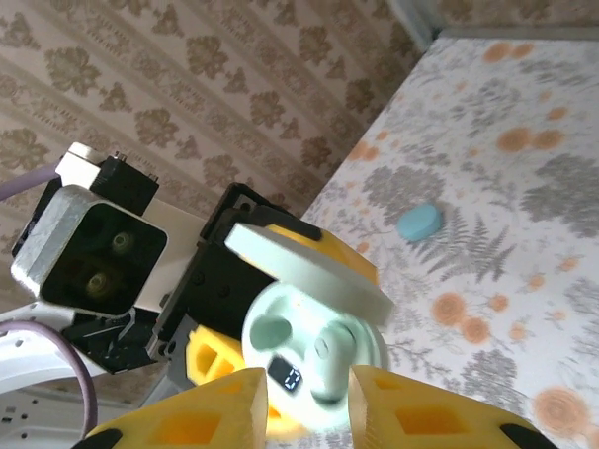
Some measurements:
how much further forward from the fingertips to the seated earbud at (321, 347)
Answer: 0.024m
